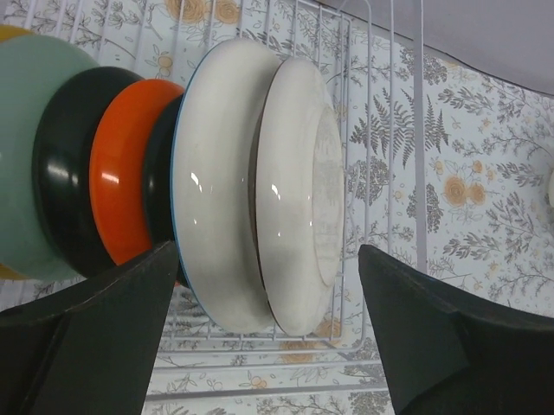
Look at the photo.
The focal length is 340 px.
Q1. Say the depth of point (x=392, y=233). (Unit: m) Just the number.
A1. 0.397

Q2. Estimate how far from the lens point (x=299, y=60) is. (Unit: m) Just the number.
A2. 0.214

Q3. Taking 0.22m as the threshold, is point (x=354, y=75) beyond it from the camera?
A3. Yes

Q4. I want the depth gap: how far behind point (x=257, y=99) is point (x=208, y=391) in m? Just the number.
A4. 0.117

